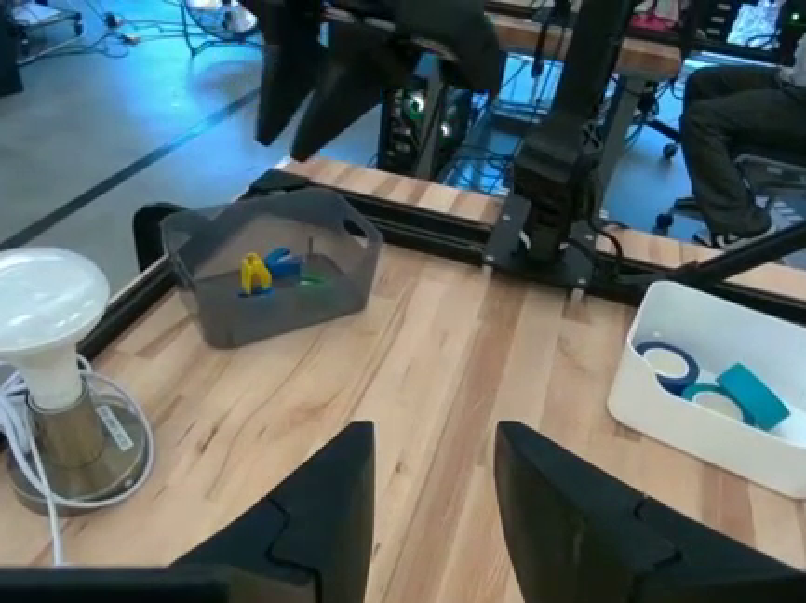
gripper to the lamp at (21,300): go left or go right?
Answer:
Left.
In gripper-forward terms, how far away is the lamp at (21,300) from the tips? In m, please.
Answer:
Approximately 0.240 m.
